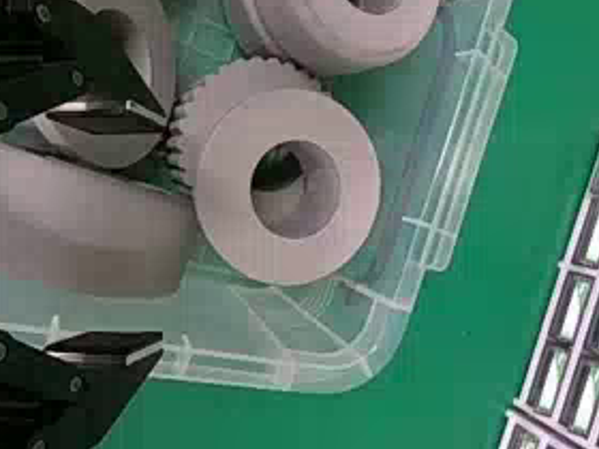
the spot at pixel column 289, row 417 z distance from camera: 37.8 cm
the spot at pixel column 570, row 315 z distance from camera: 44.8 cm
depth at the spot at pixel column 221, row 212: 22.6 cm
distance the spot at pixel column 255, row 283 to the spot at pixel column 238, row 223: 8.4 cm
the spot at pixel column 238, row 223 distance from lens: 23.0 cm
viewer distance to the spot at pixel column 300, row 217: 27.5 cm
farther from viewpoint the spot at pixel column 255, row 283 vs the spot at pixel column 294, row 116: the spot at pixel column 255, row 283
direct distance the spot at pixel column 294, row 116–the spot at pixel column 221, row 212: 5.9 cm
